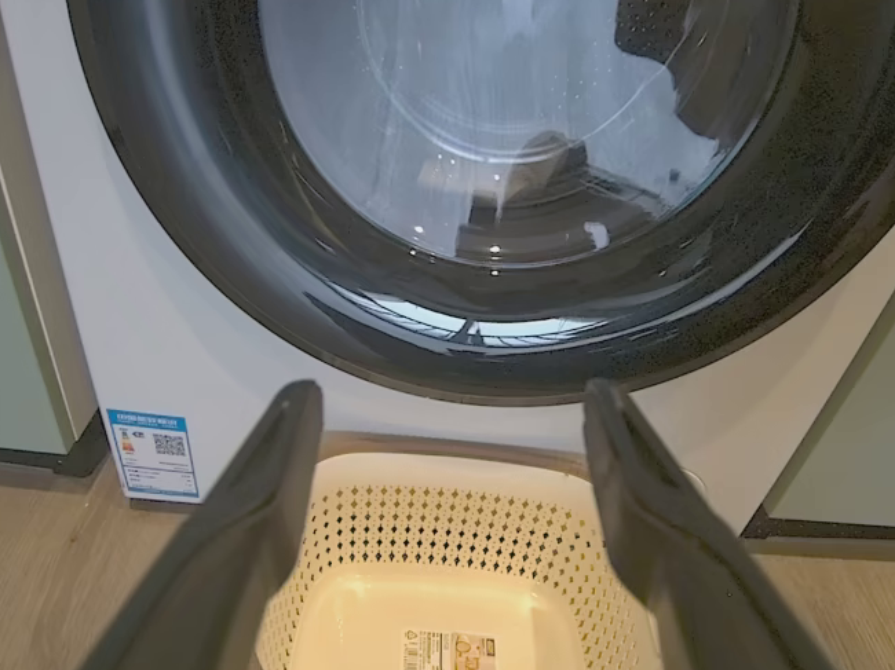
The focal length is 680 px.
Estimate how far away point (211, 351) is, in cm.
50.3
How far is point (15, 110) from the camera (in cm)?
41.4
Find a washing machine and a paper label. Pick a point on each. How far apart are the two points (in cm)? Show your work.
Washing machine: at (510, 99), depth ≈ 40.2 cm
Paper label: at (449, 656), depth ≈ 55.0 cm
Gap across the image ≈ 41.2 cm
Depth gap = 55.0 - 40.2 = 14.8 cm
Straight-line distance = √(gap across the image² + depth gap²) = √(41.2² + 14.8²) = 43.8 cm
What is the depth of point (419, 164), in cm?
42.8
